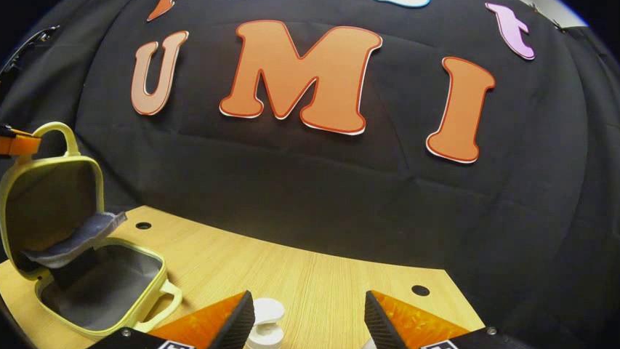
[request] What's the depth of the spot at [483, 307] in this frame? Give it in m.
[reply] 0.53 m
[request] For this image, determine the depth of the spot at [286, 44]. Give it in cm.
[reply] 50 cm
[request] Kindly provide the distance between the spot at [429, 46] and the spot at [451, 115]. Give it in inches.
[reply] 8 in
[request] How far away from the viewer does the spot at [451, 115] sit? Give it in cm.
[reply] 47 cm
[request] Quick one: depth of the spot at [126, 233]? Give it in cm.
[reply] 51 cm
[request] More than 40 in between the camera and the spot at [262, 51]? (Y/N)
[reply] N
